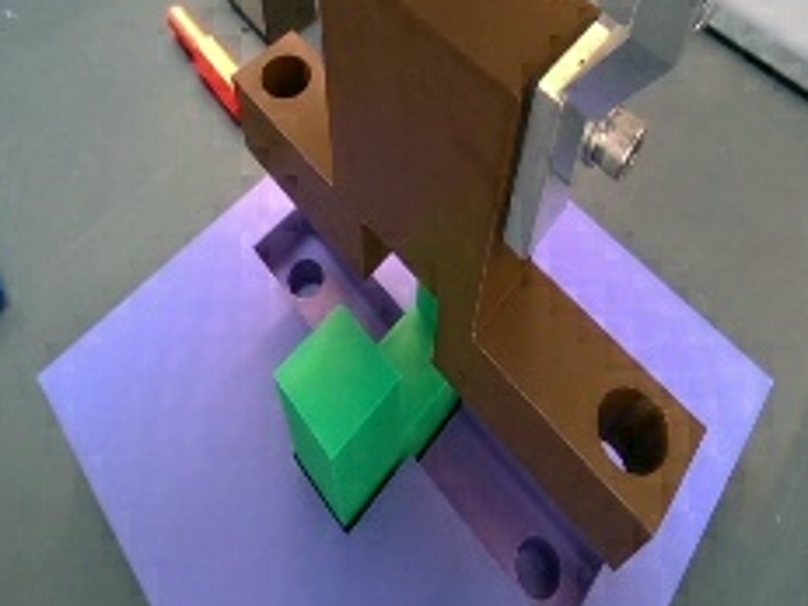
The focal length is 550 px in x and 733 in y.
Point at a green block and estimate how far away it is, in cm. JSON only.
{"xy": [341, 394], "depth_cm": 17.7}
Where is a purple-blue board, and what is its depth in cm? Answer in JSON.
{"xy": [169, 408], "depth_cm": 23.1}
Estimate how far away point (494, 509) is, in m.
0.235
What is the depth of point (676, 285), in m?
0.325
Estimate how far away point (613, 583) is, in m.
0.203
